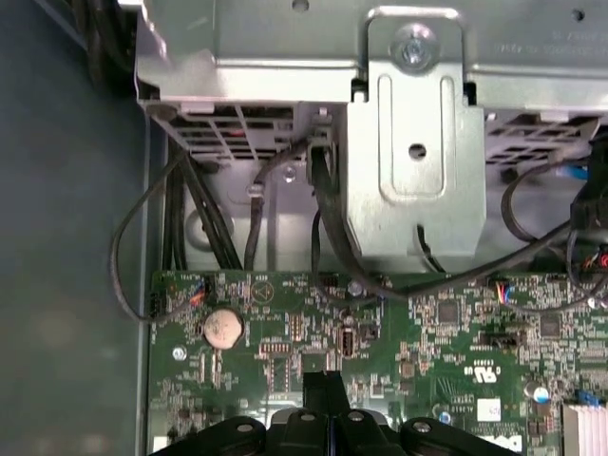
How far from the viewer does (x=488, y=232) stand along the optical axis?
0.734 ft

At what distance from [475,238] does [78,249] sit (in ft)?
0.47

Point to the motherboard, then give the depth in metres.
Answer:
(427, 332), 0.206 metres

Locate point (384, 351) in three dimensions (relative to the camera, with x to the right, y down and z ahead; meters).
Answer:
(0.045, 0.065, 0.205)

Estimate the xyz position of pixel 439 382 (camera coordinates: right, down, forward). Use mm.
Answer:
(75, 82, 205)

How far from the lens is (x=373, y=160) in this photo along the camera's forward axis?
0.13m

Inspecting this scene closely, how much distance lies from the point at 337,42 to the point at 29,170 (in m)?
0.11

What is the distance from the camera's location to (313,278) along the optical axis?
205 millimetres

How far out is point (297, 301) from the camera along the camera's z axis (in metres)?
0.20

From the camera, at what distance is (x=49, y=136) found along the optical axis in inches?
4.84

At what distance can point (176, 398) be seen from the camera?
0.656 feet

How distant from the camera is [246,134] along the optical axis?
0.17 meters

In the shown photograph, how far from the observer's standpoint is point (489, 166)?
219mm

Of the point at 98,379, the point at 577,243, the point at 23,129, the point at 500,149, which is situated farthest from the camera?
the point at 577,243

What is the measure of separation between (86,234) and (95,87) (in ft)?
0.19

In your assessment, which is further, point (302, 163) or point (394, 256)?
point (302, 163)

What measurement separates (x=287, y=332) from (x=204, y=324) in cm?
4.4

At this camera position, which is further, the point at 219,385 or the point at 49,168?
the point at 219,385
